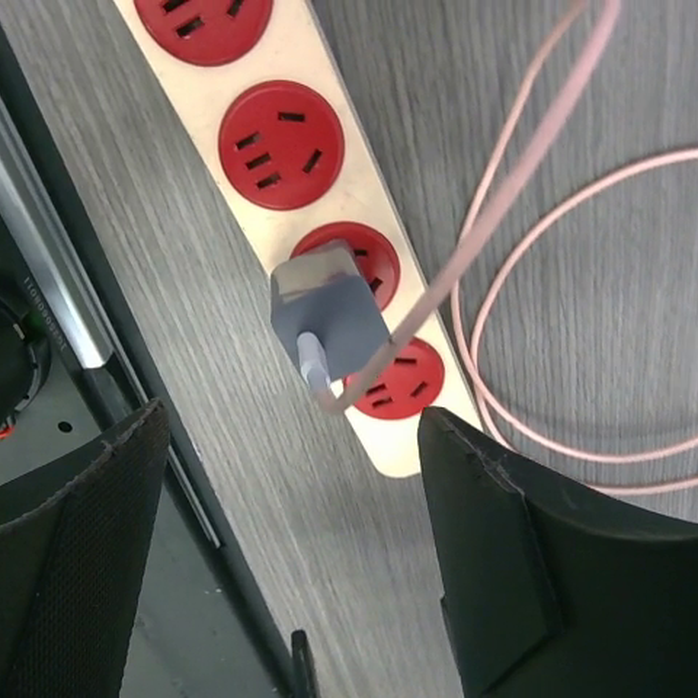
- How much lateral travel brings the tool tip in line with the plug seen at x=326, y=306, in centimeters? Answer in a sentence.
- The lateral offset of the plug seen at x=326, y=306 from the gripper fingertips is 0.8 centimeters to the right.
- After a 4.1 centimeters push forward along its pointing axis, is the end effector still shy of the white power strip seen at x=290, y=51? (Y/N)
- Y.
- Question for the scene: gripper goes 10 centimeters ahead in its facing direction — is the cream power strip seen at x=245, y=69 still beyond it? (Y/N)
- N.
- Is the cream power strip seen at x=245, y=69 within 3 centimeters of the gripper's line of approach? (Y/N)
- N.
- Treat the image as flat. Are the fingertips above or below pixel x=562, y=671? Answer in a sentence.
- The fingertips appear above pixel x=562, y=671 in the image.
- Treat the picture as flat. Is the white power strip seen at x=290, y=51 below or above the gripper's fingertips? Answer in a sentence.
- In the picture, the white power strip seen at x=290, y=51 is above the gripper's fingertips.
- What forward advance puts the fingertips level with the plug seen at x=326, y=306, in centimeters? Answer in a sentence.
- Counting only the direction the gripper points, the plug seen at x=326, y=306 is ahead of the jaw tips by 2.5 centimeters.
